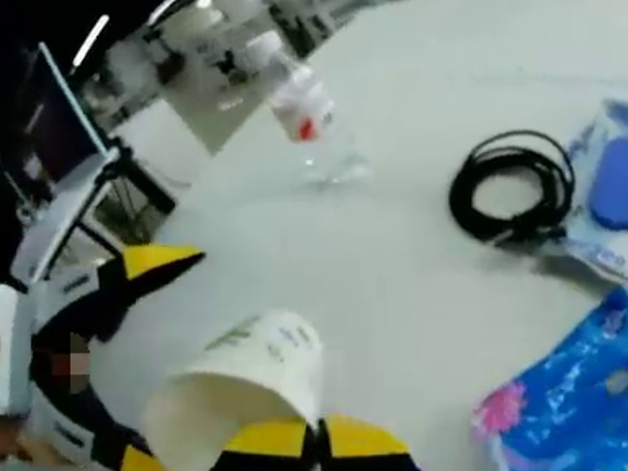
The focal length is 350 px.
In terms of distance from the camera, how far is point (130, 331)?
1.328 feet

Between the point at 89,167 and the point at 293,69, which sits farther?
the point at 89,167

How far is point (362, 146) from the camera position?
0.406 metres

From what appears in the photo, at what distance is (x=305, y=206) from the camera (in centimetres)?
38.2

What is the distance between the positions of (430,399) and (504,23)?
63.2cm

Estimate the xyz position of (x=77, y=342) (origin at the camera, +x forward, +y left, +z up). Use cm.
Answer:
(18.1, 15.6, -6.7)

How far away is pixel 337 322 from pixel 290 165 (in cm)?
25.8

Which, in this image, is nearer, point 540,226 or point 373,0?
point 540,226

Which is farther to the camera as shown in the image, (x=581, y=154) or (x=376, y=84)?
(x=376, y=84)

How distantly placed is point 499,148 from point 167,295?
0.411 m

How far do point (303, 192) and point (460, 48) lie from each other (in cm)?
36.6

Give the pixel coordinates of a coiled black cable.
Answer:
[512, 190]

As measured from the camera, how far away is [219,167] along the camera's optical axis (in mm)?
581

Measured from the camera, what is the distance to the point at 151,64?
180.93 inches

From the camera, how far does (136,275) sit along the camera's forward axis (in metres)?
0.169

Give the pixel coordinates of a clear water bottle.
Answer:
(311, 121)

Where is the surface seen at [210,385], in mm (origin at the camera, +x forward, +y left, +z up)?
(98, 33, -46)

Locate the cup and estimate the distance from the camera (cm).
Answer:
(246, 376), 9.7 cm

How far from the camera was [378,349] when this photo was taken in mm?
232

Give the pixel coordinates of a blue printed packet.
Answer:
(596,422)

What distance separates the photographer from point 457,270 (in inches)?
9.49
